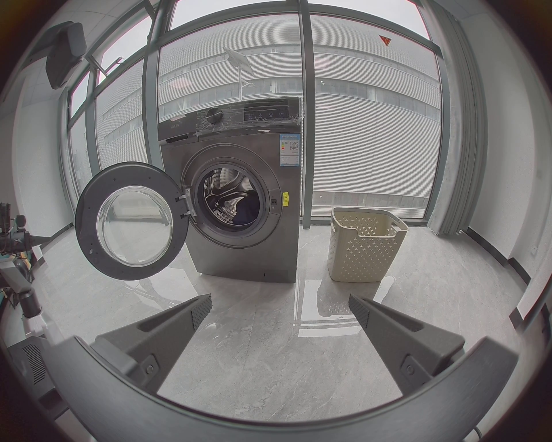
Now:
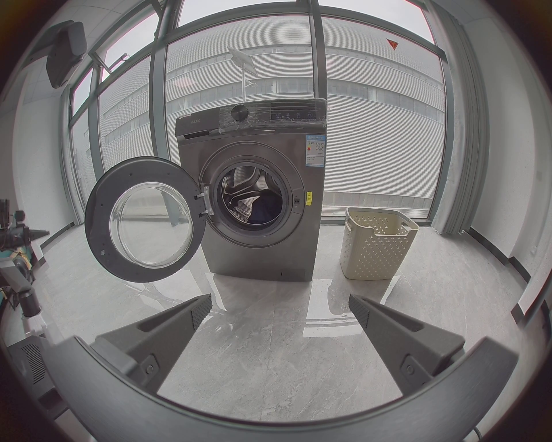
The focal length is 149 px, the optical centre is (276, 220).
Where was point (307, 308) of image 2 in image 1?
[291, 309]
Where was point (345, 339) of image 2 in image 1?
[325, 343]
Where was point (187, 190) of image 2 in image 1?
[168, 193]
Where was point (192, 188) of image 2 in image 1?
[173, 190]
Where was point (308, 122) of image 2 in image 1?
[281, 121]
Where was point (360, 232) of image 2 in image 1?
[343, 233]
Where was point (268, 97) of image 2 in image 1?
[257, 97]
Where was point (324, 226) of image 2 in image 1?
[315, 226]
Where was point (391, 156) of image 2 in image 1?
[383, 155]
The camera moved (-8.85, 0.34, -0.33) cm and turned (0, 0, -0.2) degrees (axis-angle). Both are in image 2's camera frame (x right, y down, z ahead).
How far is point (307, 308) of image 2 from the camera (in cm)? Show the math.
Match in image 1: (291, 309)
Lens distortion: too large to triangulate
Depth ~ 63.8 cm
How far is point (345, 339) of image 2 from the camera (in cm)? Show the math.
Match in image 1: (325, 343)
Lens distortion: too large to triangulate
Depth ~ 47.8 cm
